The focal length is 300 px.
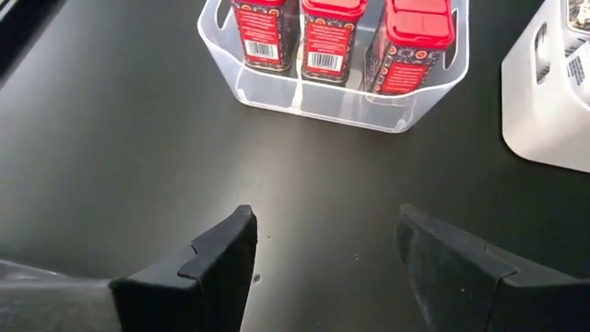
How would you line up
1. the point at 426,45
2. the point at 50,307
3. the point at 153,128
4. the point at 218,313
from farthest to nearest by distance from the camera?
1. the point at 153,128
2. the point at 426,45
3. the point at 218,313
4. the point at 50,307

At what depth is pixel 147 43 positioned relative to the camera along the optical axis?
0.318m

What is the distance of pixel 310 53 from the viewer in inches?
10.27

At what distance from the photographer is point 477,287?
64 mm

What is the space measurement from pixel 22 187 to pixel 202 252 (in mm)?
287

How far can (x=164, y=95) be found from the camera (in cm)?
29.3

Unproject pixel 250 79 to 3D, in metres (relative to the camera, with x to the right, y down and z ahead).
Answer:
(-0.038, -0.072, 0.240)

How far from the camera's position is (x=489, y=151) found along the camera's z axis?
0.893ft

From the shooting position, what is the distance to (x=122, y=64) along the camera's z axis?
12.11 inches

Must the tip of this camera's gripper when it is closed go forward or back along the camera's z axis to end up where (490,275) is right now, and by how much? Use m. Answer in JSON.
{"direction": "back", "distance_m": 0.050}

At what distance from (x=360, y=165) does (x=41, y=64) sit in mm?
342

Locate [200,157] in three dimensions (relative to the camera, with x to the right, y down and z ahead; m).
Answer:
(-0.087, -0.011, 0.268)

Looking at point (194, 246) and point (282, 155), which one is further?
point (282, 155)

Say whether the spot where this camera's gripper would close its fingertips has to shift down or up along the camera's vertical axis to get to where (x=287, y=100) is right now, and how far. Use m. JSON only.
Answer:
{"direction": "up", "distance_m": 0.079}

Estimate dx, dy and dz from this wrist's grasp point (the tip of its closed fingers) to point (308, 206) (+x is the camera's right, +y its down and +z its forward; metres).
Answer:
(-0.001, 0.012, 0.142)

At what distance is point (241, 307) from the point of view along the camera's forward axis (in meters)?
0.086

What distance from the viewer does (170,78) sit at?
0.301 meters

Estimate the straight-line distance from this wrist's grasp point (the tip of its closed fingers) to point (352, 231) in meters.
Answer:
0.143

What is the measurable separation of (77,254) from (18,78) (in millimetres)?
203

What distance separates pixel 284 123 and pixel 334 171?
0.066m

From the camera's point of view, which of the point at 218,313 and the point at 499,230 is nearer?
the point at 218,313

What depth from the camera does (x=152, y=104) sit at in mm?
289

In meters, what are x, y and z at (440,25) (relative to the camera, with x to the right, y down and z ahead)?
(0.102, -0.103, 0.212)

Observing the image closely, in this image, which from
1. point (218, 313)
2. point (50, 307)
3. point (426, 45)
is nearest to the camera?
point (50, 307)

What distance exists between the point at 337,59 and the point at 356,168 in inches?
3.82

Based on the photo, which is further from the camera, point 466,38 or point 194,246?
point 466,38

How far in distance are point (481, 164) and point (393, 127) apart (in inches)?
3.43
